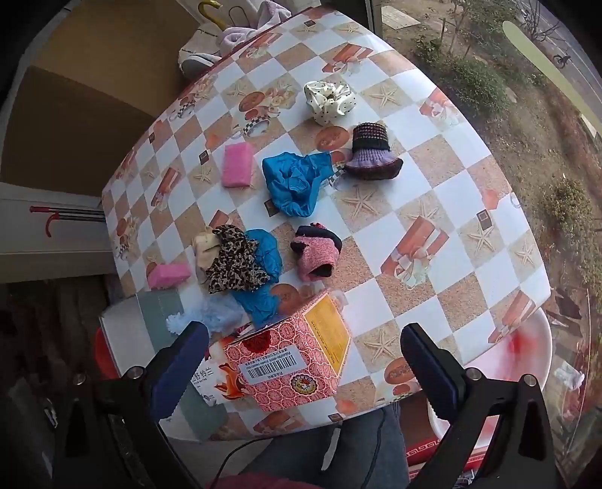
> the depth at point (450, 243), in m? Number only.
0.267
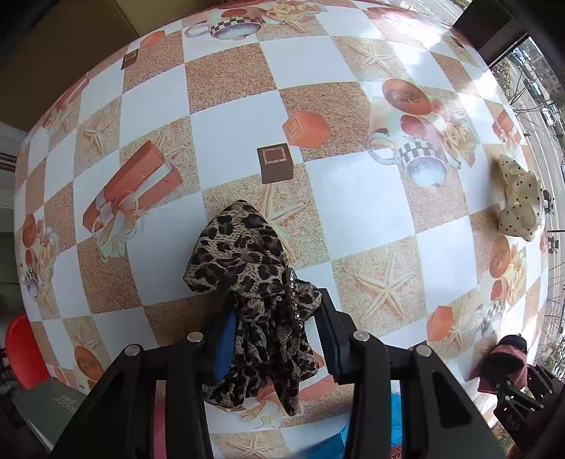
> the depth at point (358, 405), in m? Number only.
0.045
